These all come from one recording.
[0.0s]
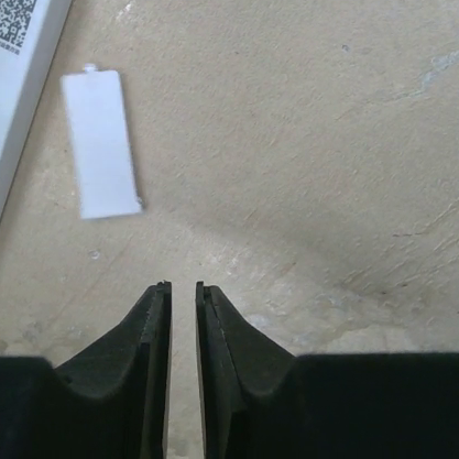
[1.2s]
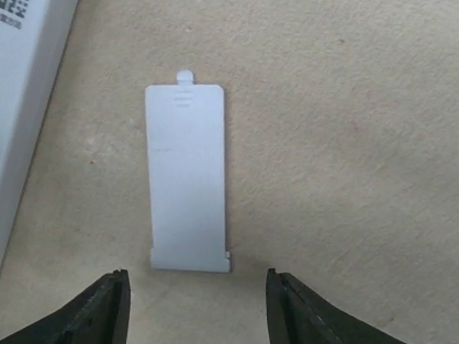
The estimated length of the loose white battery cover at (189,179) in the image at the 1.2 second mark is 6.5 centimetres.
